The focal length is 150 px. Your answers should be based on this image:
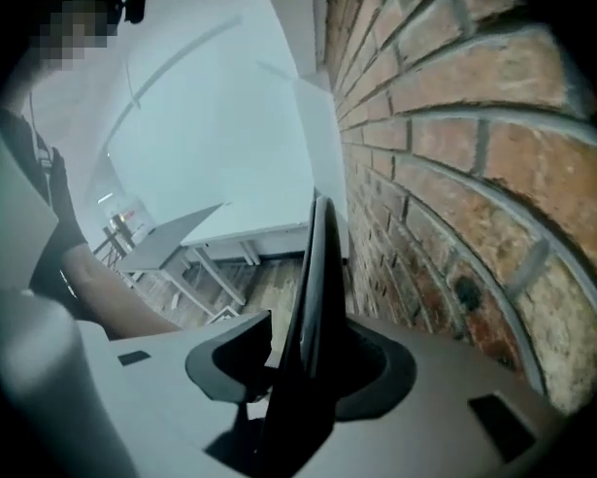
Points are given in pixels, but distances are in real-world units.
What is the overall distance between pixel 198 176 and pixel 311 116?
3.167ft

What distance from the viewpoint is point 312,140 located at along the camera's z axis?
744mm

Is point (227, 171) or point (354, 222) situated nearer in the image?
point (354, 222)

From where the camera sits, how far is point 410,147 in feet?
0.500

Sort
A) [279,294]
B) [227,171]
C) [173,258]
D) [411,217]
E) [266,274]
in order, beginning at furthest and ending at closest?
[266,274]
[279,294]
[227,171]
[173,258]
[411,217]

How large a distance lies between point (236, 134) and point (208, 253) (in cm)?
137.7

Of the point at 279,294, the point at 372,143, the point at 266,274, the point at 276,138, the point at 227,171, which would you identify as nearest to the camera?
the point at 372,143

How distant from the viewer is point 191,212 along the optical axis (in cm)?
124.0

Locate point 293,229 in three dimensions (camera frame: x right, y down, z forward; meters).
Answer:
(-0.020, -0.039, 0.615)

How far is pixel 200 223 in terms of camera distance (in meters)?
0.901

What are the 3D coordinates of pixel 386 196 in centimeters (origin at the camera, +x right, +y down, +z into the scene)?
(18.1, -8.8, 27.0)

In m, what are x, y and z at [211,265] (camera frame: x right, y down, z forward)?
(-0.587, 0.178, 0.893)

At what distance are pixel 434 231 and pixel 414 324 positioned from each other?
15.4 centimetres

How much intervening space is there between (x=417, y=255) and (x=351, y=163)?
49.5cm

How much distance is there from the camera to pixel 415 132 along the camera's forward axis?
0.424 ft

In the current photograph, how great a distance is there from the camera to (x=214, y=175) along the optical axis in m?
1.004

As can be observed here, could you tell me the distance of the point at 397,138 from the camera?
176 mm

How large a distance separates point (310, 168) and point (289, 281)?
0.940 m

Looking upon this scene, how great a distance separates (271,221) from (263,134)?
1.999 feet

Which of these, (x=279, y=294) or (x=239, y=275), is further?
(x=239, y=275)

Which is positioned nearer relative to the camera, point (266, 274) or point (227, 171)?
point (227, 171)

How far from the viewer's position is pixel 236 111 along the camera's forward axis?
724 mm

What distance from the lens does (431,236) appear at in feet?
0.469
